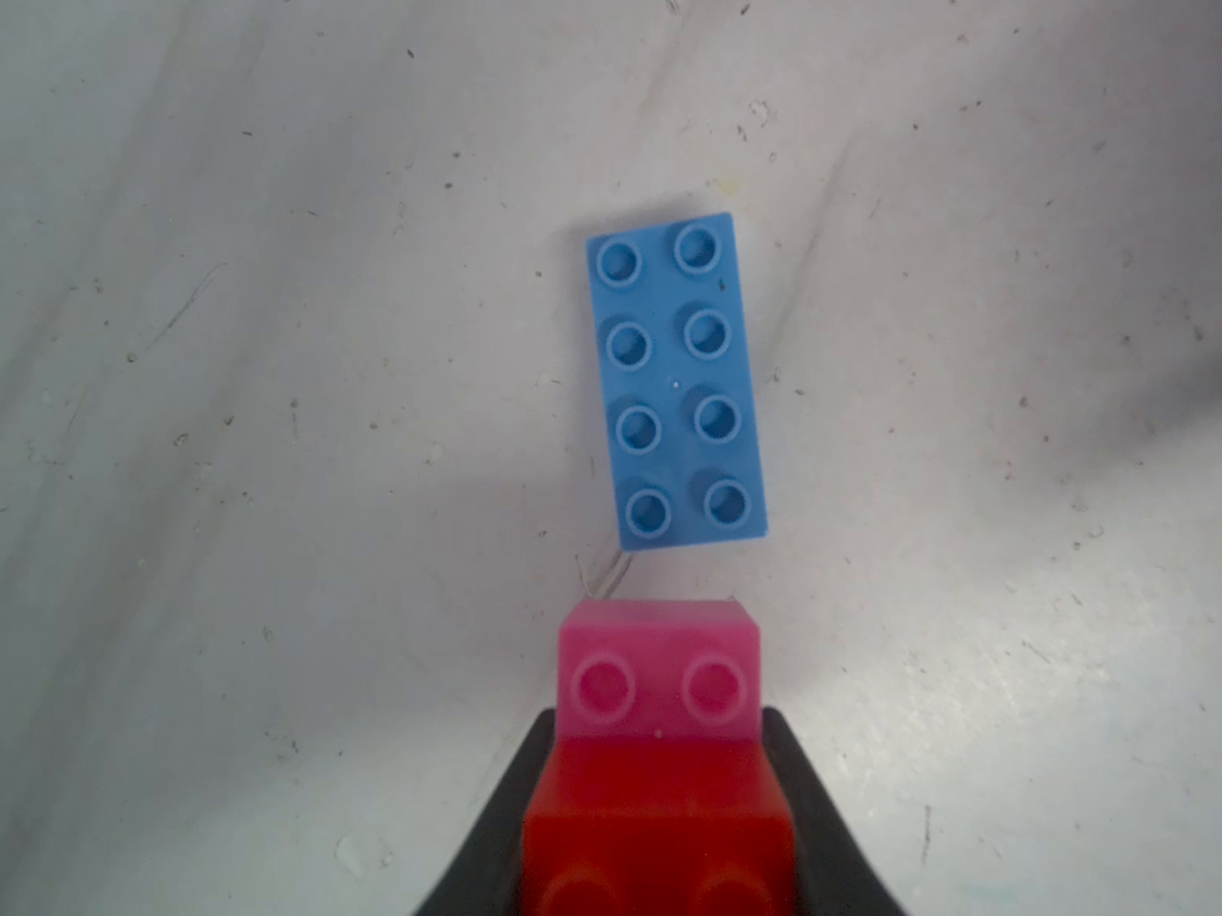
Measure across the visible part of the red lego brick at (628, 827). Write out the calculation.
Physical size ≈ 3.1 cm
Opposite edges: (524, 827), (792, 827)
Apparent size = 792 − 524 = 268 px
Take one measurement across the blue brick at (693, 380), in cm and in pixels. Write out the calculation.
Physical size ≈ 3.1 cm
Opposite edges: (602, 391), (750, 374)
Apparent size = √((750 − 602)² + (391 − 374)²) = 149 px
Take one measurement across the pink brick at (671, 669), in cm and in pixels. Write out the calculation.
Physical size ≈ 3.0 cm
Opposite edges: (558, 669), (759, 670)
Apparent size = √((759 − 558)² + (670 − 669)²) = 201 px
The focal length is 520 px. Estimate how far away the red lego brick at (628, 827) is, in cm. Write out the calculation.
Depth = focal length × physical size ÷ apparent size = 520 × 3.1 ÷ 268 = 6.0 cm
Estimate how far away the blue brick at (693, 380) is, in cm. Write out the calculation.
Depth = focal length × physical size ÷ apparent size = 520 × 3.1 ÷ 149 = 10.8 cm
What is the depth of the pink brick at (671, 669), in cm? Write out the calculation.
Depth = focal length × physical size ÷ apparent size = 520 × 3.0 ÷ 201 = 7.8 cm
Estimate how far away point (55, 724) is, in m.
0.153
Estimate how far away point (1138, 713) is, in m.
0.117
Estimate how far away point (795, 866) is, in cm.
6.1
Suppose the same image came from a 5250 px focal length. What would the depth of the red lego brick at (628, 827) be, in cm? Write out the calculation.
Depth = focal length × physical size ÷ apparent size = 5250 × 3.1 ÷ 268 = 60.7 cm
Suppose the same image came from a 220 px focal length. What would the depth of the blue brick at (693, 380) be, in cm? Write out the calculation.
Depth = focal length × physical size ÷ apparent size = 220 × 3.1 ÷ 149 = 4.6 cm
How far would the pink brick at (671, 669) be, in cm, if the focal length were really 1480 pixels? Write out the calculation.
Depth = focal length × physical size ÷ apparent size = 1480 × 3.0 ÷ 201 = 22.1 cm
